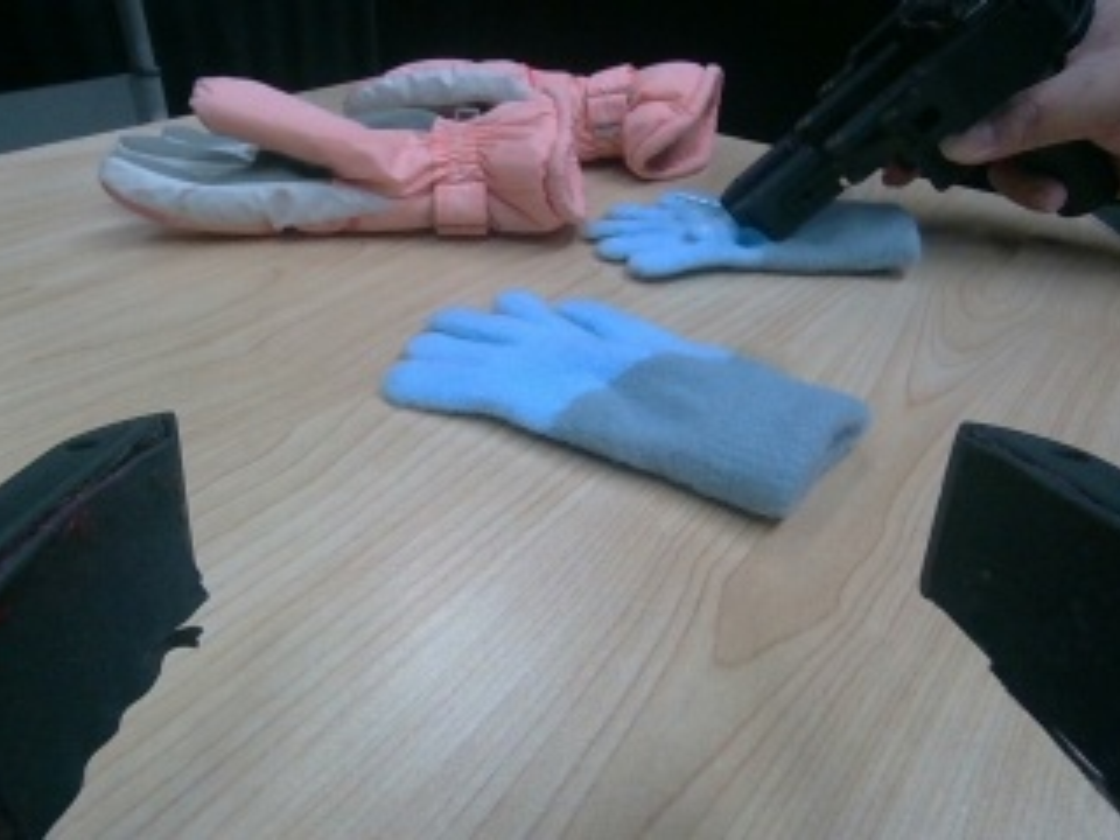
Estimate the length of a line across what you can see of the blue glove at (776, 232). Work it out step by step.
Physical span ≈ 13.1 cm
Opposite edges: (593, 238), (915, 228)
Apparent span = √((915 - 593)² + (238 - 228)²) = 322 px
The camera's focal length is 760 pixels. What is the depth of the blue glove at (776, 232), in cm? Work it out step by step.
Distance = focal length × physical span / apparent span = 760 × 13.1 / 322 = 30.9 cm
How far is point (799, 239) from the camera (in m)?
0.316
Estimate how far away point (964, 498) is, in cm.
8.4
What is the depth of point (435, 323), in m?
0.260
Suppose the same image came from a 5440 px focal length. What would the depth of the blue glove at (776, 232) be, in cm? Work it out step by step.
Distance = focal length × physical span / apparent span = 5440 × 13.1 / 322 = 221.3 cm
